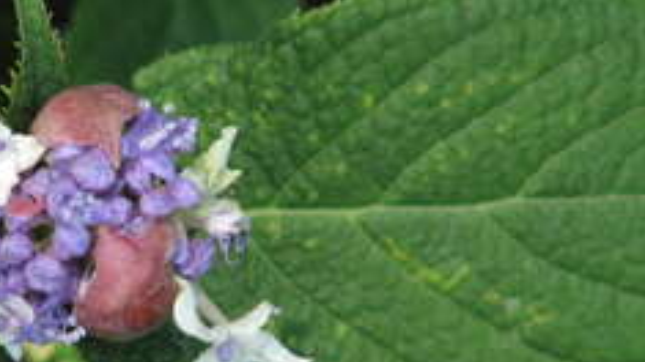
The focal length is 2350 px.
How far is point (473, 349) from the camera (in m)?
0.489
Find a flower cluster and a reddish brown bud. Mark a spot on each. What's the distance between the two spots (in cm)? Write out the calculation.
Flower cluster: at (91, 234), depth ≈ 42.5 cm
Reddish brown bud: at (130, 283), depth ≈ 42.0 cm
Gap across the image ≈ 1.1 cm
Depth gap = 42.5 - 42.0 = 0.5 cm
Straight-line distance = sqrt(gap across the image^2 + depth gap^2) = sqrt(1.1^2 + 0.5^2) = 1.2 cm
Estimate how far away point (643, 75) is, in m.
0.486
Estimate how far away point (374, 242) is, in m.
0.489
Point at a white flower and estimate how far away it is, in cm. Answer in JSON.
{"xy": [231, 344], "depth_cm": 43.4}
